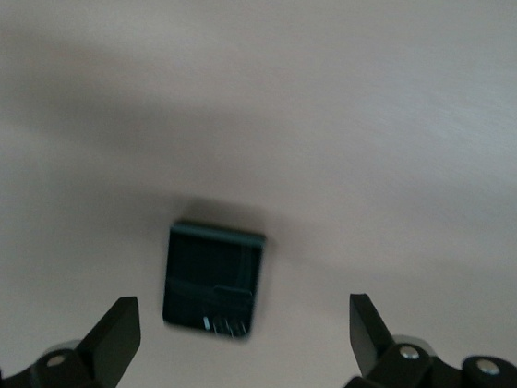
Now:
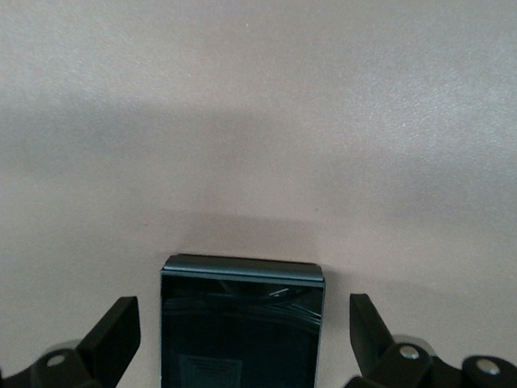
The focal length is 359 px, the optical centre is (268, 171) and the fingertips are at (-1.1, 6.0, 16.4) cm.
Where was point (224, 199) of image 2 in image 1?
[225, 183]
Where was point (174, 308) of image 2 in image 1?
[177, 253]
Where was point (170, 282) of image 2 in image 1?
[177, 237]
